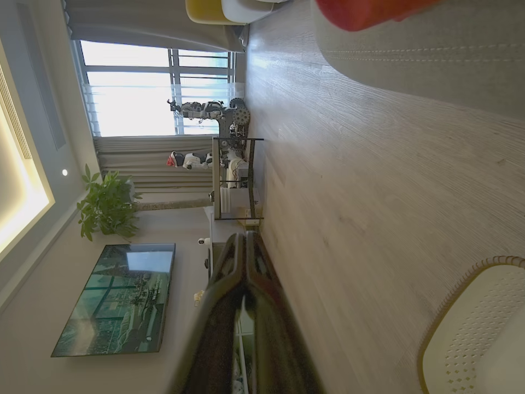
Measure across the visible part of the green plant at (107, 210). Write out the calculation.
Actual size ≈ 77.2 cm
Edge pixels: (106, 234), (111, 171)
Apparent size = √((111 - 106)² + (234 - 171)²) = 63 px
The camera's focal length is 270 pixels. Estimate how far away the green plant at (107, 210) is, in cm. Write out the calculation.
Distance from the camera = focal length · actual size / apparent size = 270 · 77.2 / 63 = 330.9 cm
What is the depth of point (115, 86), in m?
3.586
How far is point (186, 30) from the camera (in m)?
2.910
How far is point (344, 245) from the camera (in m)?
0.989
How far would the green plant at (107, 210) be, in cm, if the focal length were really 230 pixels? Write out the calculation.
Distance from the camera = focal length · actual size / apparent size = 230 · 77.2 / 63 = 281.8 cm
